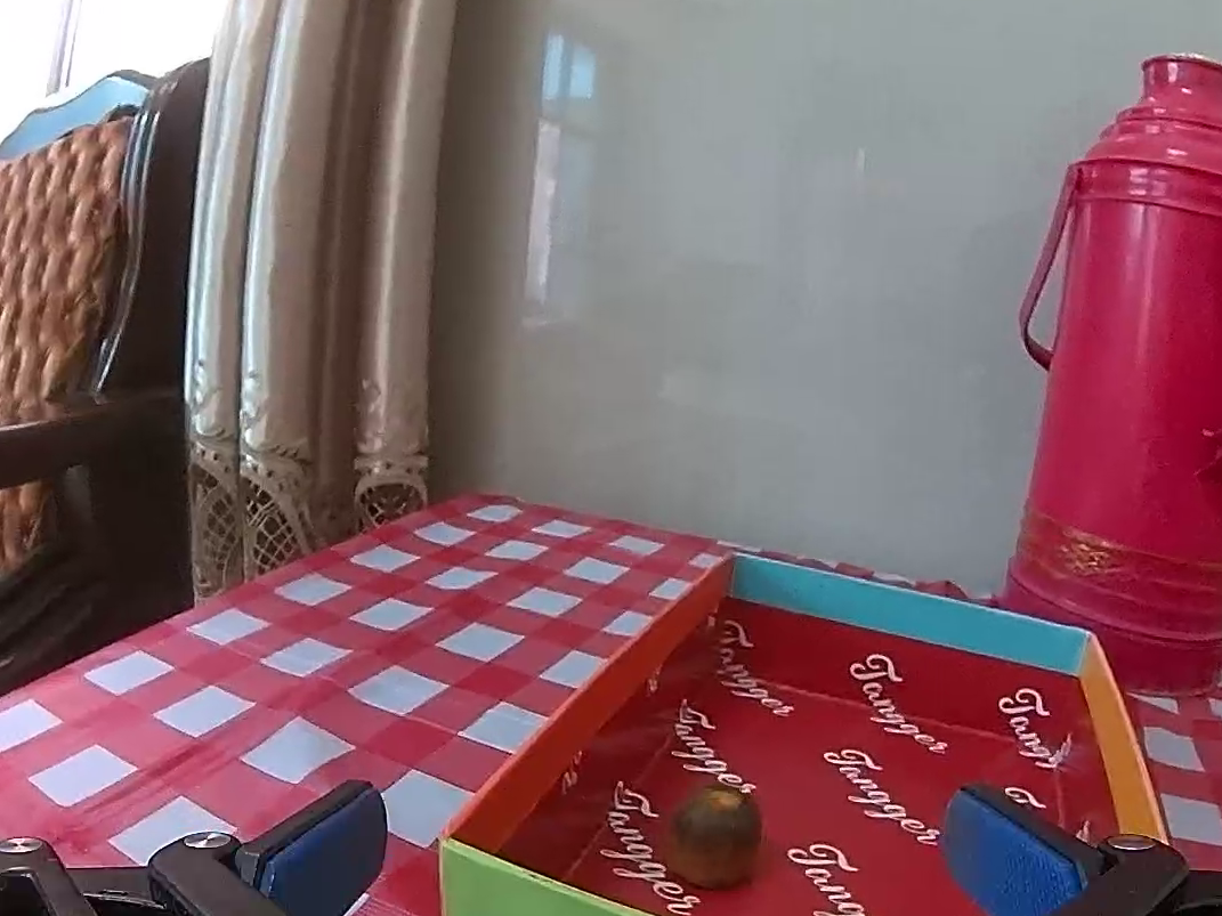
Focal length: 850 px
Estimate the dark fruit at [715, 828]'s real width, not how big it looks in the image. Report lengths in centimetres. Answer: 2.7 cm
Give the depth of the tall red flask at [1179, 215] relative to the camera. Report lengths in centimetres. Answer: 35.3 cm
Not the pixel distance, the real one: how far is the tall red flask at [1179, 215] from the dark fruit at [715, 828], in centimetres? Answer: 37.8 cm
